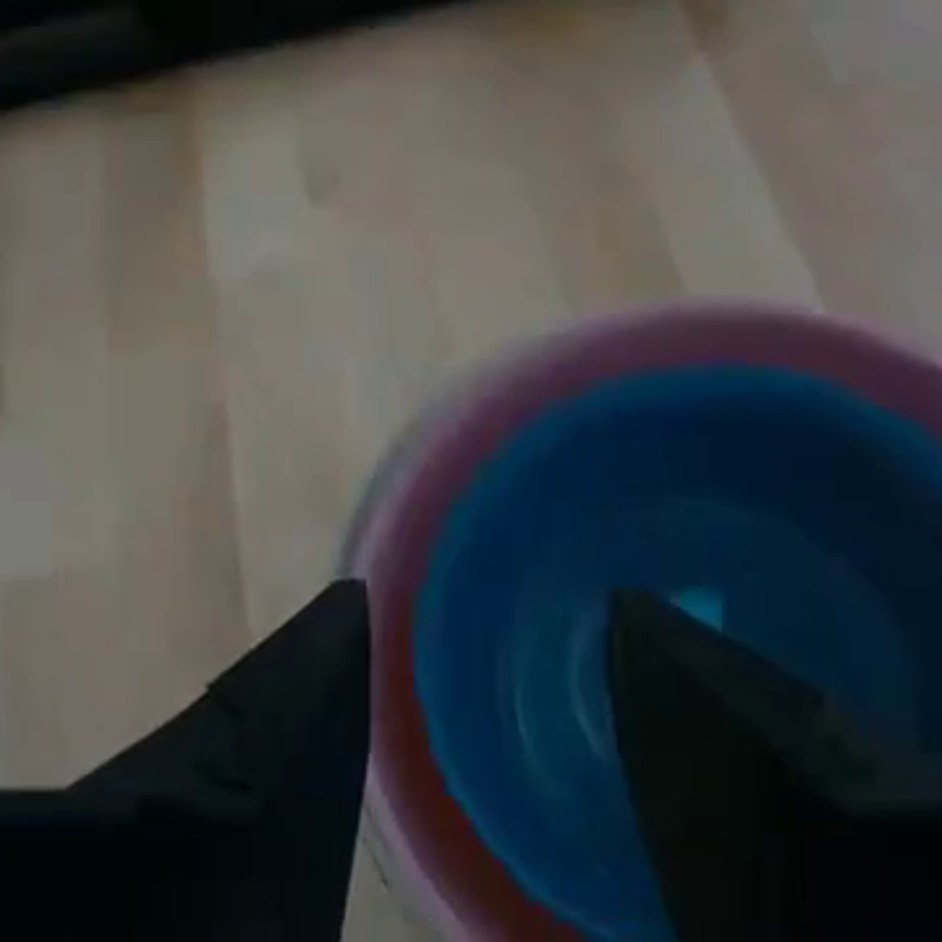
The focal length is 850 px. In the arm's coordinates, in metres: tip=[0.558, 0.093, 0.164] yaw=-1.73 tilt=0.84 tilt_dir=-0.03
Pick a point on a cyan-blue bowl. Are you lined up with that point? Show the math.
Cyan-blue bowl: pixel (731, 603)
Going straight down, the gripper lands at: (498, 740)
Error right in the image ≈ 0.057 m
Error up in the image ≈ 0.031 m
Image right, in the arm's axes = (cos(yaw), sin(yaw)) = (cos(-1.73), sin(-1.73)) = (-0.159, -0.987)
Image up, in the arm's axes = (-sin(yaw), cos(yaw)) = (0.987, -0.159)
Move = error right · image right + error up · image up = 0.057 · (-0.159, -0.987) + 0.031 · (0.987, -0.159) = (0.022, -0.061) m
New position = tip + move = (0.558, 0.093) + (0.022, -0.061) = (0.580, 0.032) m
Distance to move = √(0.022² + (-0.061)²) = 0.065 m
Lined up (within 0.02 m)? 0.065 ≥ 0.02, so no
